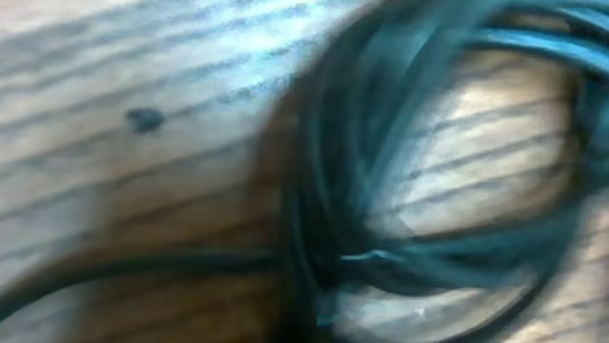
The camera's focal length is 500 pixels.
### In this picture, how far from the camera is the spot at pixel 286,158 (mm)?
Estimated at 99mm.

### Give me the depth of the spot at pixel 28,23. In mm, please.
92mm.

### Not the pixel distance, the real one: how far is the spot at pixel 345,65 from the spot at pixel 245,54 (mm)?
Close to 20mm.

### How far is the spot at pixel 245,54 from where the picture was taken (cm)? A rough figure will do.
10cm.

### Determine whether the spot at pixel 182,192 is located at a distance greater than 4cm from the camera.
yes

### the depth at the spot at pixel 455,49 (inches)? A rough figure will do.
The depth is 4in.

